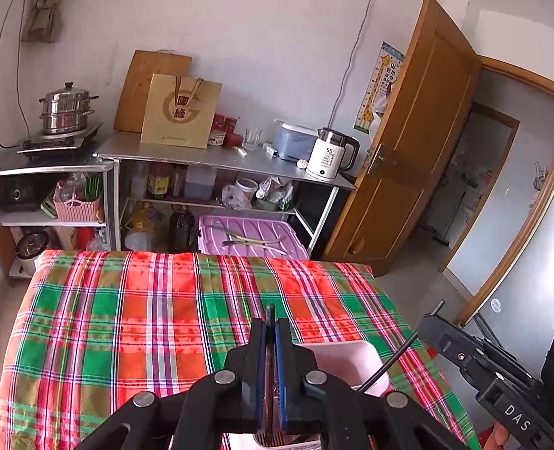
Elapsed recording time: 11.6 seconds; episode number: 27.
Find the real distance, not the image one, between the holder at (343, 355) and the kettle at (330, 152). Answer: roughly 40.4 in
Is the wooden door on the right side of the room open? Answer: Yes, the wooden door is open.
How far back from the lens is the holder at (343, 355)? Answer: Close to 10.3 in.
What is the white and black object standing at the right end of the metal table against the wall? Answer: An electric kettle
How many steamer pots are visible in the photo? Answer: One
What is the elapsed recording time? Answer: The elapsed recording time is 11.6 seconds.
The plaid-covered table at (127, 322) or point (287, 91): which one is farther away from the camera? Answer: It would be point (287, 91).
